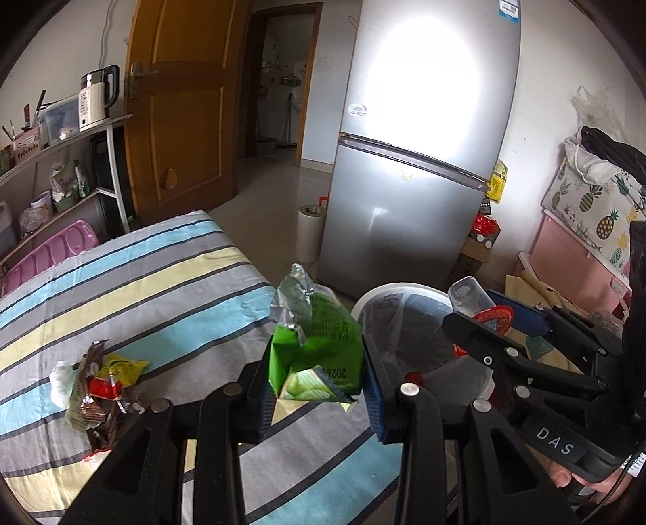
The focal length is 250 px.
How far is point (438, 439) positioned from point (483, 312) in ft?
0.33

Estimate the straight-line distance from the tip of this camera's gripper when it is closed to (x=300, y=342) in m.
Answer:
0.05

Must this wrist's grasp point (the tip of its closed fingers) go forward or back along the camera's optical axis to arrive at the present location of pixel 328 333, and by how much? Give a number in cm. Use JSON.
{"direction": "back", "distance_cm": 3.7}

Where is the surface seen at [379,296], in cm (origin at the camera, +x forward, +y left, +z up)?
(38.4, -9.4, -3.0)

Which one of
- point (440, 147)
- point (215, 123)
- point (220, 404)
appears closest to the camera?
point (220, 404)

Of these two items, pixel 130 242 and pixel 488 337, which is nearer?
pixel 488 337

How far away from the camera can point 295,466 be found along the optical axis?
0.15m

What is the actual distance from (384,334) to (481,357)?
35.2 cm

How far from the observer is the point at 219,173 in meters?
1.42

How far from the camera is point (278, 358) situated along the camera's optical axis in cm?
8.2

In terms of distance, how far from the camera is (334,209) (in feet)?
2.68

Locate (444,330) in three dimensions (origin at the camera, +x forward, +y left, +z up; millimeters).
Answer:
(130, -73, -31)

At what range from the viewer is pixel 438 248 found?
2.408ft

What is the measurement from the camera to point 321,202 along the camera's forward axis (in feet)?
4.06

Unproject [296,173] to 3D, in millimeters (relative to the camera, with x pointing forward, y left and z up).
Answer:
(2311, 223, 1040)

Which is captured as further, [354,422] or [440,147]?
[440,147]

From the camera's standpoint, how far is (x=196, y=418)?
65 millimetres

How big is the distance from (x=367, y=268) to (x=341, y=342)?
81.9 cm

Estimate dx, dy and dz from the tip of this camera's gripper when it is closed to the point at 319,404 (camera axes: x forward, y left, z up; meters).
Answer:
(0.063, -0.001, -0.074)

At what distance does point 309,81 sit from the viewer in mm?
1904

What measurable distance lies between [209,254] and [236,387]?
295 mm

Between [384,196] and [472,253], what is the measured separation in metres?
0.56

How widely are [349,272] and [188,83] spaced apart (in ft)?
4.14

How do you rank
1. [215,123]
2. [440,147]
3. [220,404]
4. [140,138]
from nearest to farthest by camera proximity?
[220,404] → [440,147] → [140,138] → [215,123]

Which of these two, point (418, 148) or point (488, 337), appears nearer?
point (488, 337)

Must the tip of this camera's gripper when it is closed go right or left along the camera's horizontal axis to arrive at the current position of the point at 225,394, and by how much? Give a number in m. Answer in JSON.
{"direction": "left", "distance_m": 0.031}

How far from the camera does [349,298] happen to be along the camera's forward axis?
1.01 meters
